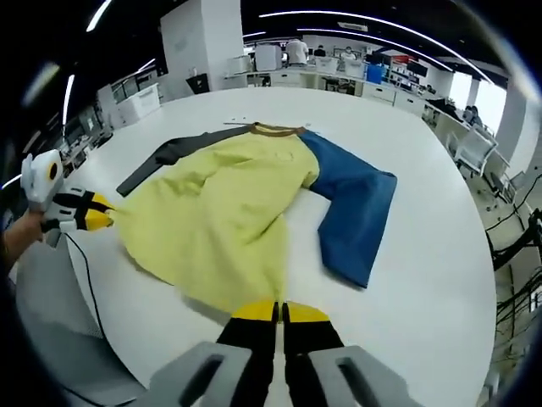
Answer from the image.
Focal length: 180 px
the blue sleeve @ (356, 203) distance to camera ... 22 cm
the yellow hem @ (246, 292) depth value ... 13 cm
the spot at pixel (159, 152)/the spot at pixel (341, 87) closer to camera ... The spot at pixel (159, 152)
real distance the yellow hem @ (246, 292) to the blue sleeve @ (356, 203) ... 17 cm
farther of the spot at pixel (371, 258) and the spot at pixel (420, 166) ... The spot at pixel (420, 166)
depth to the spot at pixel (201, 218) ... 19 cm
